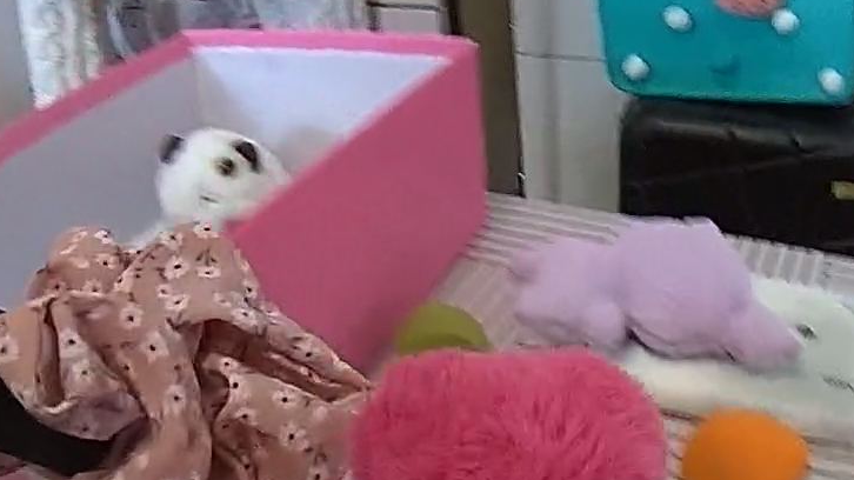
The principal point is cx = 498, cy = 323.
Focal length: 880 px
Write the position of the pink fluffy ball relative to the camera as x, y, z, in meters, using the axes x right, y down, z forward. [0.000, 0.021, 0.132]
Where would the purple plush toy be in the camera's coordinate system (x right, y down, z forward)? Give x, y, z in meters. [0.068, -0.020, 0.349]
